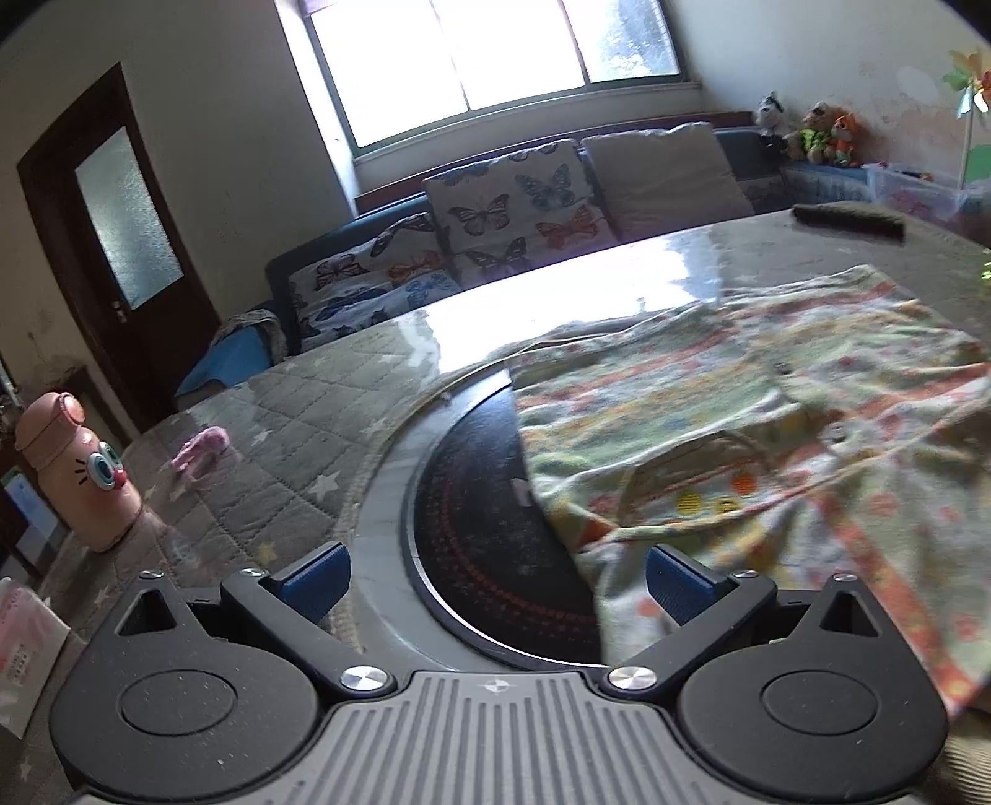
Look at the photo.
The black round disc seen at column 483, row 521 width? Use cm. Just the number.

6.3

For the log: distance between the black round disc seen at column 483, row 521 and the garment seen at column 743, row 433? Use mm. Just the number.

137

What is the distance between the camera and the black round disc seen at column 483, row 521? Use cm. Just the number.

22.6

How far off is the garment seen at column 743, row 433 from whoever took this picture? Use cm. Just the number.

20.4

